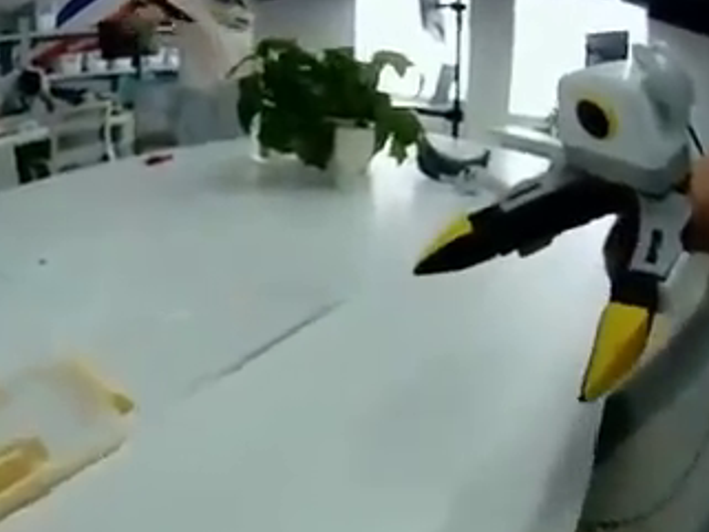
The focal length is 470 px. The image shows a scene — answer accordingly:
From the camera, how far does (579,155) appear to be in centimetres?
25.8

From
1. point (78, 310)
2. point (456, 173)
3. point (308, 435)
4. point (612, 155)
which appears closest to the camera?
point (612, 155)

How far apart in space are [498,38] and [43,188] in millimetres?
5722

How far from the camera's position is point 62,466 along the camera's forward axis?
0.671 feet

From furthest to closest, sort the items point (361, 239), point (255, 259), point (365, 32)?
1. point (365, 32)
2. point (361, 239)
3. point (255, 259)

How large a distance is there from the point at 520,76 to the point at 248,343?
19.163 feet

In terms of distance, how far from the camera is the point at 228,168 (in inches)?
39.06

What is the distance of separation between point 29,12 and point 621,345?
5594 millimetres

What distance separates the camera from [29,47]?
3693mm

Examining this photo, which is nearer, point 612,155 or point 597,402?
point 612,155

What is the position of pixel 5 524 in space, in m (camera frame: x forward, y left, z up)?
(0.165, 0.178, -0.130)

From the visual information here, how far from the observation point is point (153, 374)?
0.305 meters

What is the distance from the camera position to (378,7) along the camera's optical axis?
5.592 metres

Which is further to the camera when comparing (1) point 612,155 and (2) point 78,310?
(2) point 78,310

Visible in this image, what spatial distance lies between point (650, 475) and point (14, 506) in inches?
15.95

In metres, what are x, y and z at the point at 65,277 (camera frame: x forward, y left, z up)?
(0.444, 0.313, -0.002)

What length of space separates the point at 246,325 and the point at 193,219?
1.040 feet

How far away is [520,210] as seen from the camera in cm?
28.2

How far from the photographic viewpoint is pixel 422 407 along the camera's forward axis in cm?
30.5

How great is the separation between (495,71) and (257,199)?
552.5 centimetres

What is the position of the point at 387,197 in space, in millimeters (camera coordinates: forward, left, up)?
(834, -61, 122)

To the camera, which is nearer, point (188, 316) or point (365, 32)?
point (188, 316)

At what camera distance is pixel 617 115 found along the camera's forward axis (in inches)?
8.50
